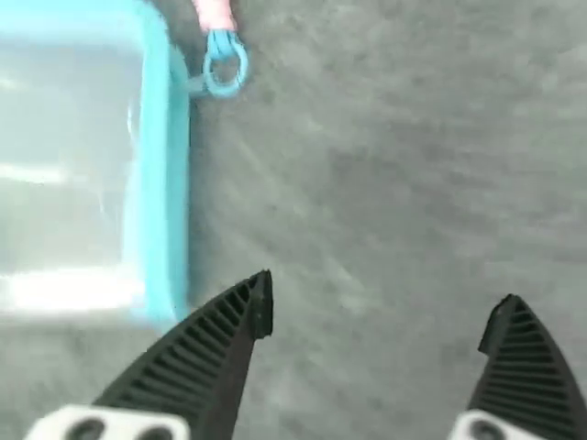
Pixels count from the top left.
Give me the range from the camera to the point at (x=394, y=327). 19.1 centimetres
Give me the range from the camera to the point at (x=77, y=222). 18.4 centimetres
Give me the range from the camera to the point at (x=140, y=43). 18.5 centimetres
